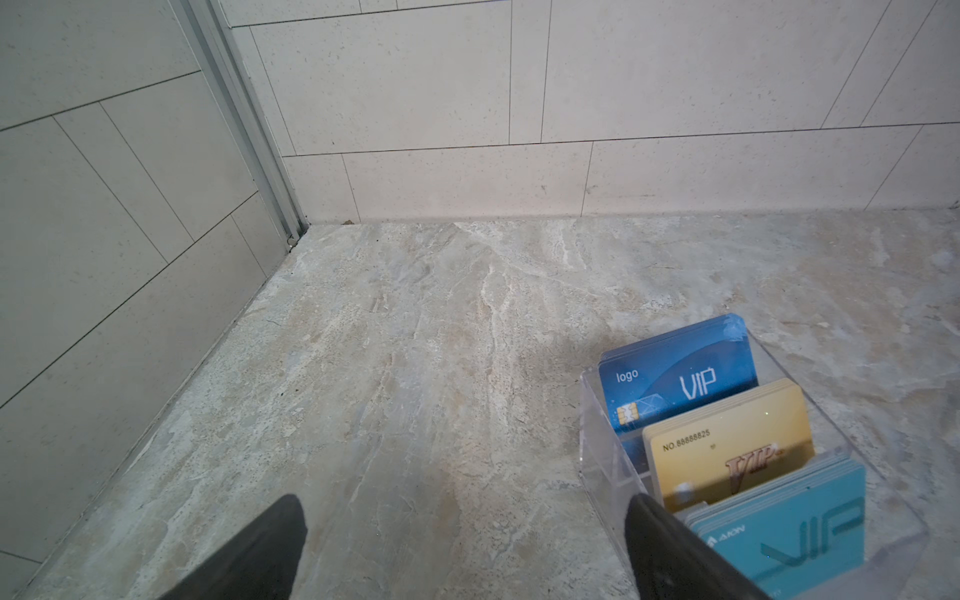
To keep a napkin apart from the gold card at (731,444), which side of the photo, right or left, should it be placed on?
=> left
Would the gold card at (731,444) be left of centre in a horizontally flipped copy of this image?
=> yes
